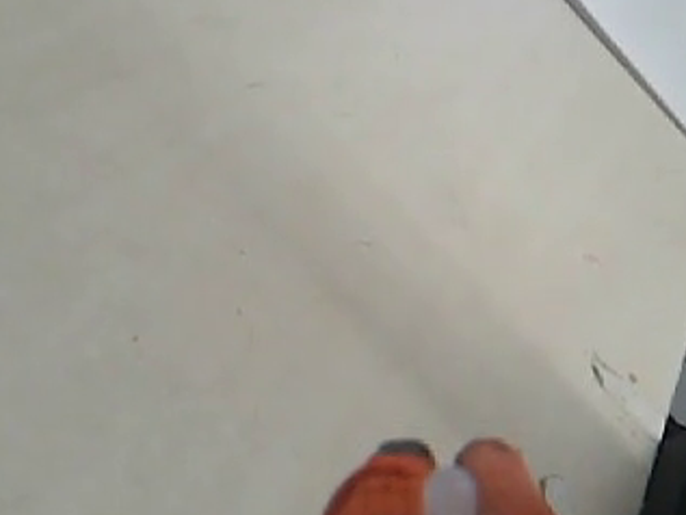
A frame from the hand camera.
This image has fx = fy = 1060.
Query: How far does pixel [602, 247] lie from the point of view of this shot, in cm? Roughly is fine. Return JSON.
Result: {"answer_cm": 64}
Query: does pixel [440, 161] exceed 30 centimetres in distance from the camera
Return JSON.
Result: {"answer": true}
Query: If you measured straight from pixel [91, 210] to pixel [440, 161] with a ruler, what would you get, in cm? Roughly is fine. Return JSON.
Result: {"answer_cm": 23}
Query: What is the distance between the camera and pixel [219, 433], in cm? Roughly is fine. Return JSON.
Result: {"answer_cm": 39}
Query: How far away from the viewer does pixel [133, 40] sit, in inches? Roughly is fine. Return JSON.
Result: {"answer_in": 19}
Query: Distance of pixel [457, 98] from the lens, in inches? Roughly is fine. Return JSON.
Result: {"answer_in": 25}
